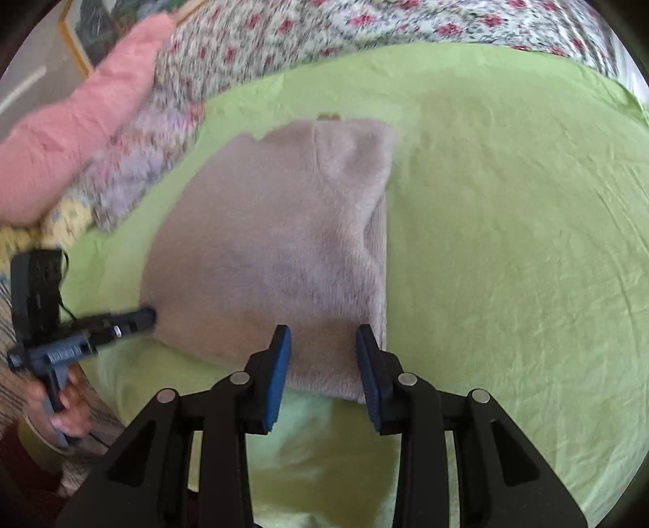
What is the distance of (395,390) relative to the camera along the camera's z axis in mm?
74

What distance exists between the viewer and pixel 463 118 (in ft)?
0.76

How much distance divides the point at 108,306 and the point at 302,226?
324 millimetres

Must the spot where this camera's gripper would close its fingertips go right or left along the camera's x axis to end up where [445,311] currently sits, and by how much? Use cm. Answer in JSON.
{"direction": "right", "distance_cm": 6.3}

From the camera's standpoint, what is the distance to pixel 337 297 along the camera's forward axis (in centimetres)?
13.3

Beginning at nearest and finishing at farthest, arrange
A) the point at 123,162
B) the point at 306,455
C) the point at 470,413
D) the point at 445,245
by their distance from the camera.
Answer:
the point at 470,413, the point at 306,455, the point at 445,245, the point at 123,162

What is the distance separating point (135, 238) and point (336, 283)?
0.38m

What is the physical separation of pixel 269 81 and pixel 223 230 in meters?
0.51

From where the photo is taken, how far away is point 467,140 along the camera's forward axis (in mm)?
204

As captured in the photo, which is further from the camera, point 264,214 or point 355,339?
point 264,214

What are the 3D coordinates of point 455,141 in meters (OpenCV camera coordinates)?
(0.139, -0.133, 0.212)

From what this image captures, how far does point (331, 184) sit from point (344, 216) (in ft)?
0.12

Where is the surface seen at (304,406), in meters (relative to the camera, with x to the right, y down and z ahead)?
(-0.010, 0.077, 0.126)

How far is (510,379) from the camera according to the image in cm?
8.1

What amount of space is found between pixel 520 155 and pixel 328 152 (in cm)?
18.1

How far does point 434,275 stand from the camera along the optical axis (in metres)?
0.14

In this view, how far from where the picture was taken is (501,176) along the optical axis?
0.515ft

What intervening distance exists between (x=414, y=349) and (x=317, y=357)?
4.9 cm

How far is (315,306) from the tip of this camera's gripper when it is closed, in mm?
18

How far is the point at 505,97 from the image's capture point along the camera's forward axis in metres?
0.22

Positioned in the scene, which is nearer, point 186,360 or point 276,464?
point 276,464

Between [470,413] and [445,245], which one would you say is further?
[445,245]

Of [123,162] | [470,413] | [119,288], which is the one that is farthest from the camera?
[123,162]

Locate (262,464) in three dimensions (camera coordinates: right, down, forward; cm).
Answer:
(-3.6, 11.5, 11.2)

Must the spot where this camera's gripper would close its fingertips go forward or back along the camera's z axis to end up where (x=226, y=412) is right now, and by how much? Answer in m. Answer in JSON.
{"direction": "back", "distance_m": 0.068}

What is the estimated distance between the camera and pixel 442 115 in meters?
0.25

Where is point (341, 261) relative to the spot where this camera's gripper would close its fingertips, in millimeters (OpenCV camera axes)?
(9, -41, 10)
